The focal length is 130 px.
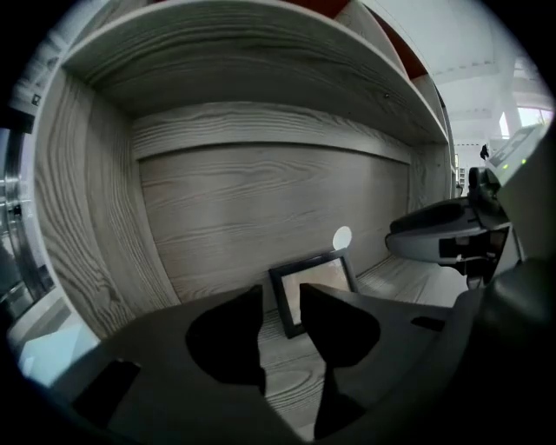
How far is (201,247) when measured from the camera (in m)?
0.162

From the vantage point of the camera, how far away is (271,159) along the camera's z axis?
0.556 ft

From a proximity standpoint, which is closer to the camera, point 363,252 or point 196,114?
point 196,114

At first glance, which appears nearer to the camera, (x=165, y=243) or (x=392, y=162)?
(x=165, y=243)

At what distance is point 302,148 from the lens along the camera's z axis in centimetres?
17.9

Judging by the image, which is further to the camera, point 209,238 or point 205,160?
point 209,238

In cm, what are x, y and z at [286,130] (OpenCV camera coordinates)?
(1.0, -12.0, 15.2)

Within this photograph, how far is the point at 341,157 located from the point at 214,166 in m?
0.205

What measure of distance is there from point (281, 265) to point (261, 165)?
156 millimetres

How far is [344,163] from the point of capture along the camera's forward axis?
21.0 cm

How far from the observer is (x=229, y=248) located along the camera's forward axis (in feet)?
0.577

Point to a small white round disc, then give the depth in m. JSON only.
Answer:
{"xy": [341, 238], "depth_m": 0.242}

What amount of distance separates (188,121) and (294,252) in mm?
234

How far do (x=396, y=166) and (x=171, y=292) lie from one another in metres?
0.548

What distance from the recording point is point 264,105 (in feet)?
0.433

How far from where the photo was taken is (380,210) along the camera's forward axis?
0.271 m

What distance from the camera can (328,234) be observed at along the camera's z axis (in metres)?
0.229

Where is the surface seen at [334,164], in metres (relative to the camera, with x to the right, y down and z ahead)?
(0.095, -0.097, 0.204)
